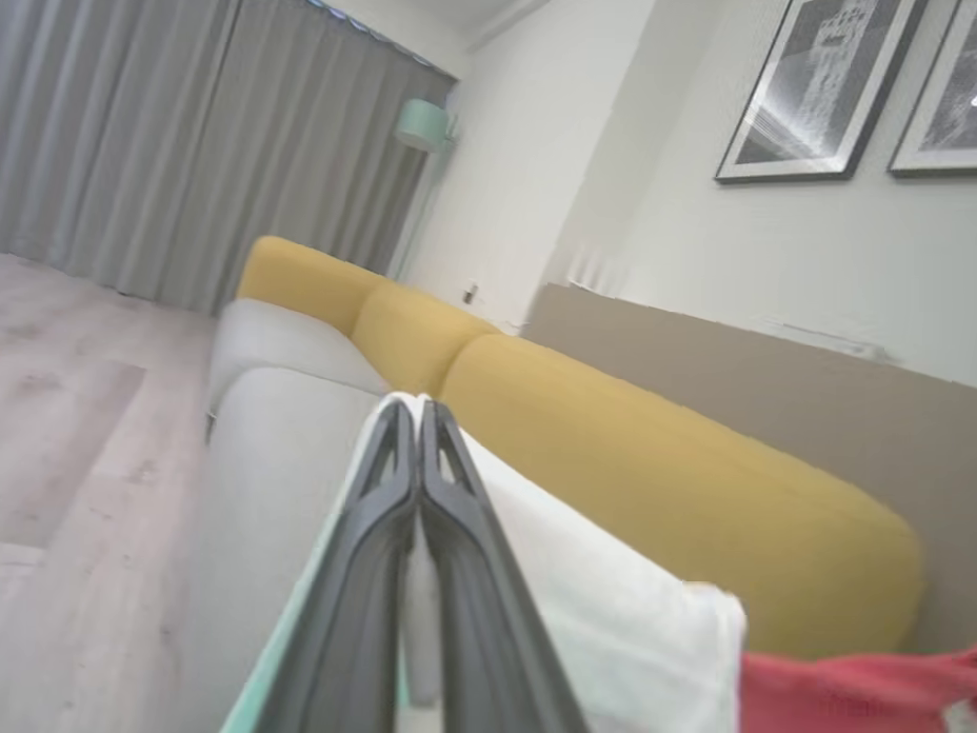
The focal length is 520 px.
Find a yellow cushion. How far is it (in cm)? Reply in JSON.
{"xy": [752, 523], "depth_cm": 69.9}
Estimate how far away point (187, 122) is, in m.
3.061
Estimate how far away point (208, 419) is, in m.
1.675
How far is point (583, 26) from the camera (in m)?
2.201
